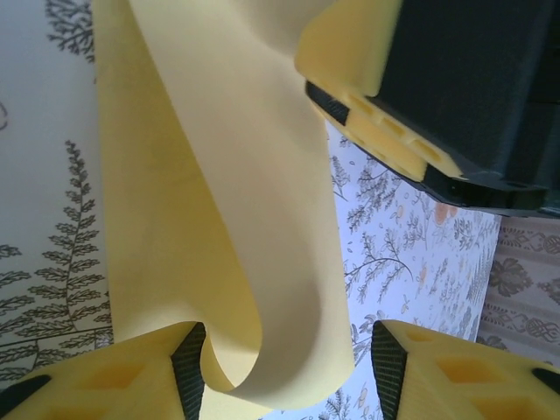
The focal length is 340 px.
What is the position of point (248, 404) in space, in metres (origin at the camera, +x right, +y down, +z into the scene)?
(-0.015, 0.084, 0.146)

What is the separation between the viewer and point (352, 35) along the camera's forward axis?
0.089 metres

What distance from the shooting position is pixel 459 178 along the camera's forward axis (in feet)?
0.324

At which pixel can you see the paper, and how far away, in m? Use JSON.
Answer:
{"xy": [227, 220], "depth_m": 0.118}

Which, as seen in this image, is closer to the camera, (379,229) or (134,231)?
(134,231)

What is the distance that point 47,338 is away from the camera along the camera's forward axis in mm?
83

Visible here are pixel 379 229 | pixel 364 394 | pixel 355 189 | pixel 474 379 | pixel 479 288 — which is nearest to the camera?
pixel 474 379

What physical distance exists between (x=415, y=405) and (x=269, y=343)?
0.234ft

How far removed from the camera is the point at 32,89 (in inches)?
2.89

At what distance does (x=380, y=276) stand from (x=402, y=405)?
16.3 cm

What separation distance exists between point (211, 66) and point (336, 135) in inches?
2.94

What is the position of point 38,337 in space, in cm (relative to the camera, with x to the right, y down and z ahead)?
(-5.9, 3.1, 8.2)

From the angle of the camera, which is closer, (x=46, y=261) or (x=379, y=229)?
(x=46, y=261)

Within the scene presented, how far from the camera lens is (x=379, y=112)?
0.092 meters

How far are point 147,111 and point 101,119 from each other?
0.012 m

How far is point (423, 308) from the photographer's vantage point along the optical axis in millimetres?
316

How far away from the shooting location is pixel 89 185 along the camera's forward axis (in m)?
0.085

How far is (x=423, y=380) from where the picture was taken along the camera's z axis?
0.199ft
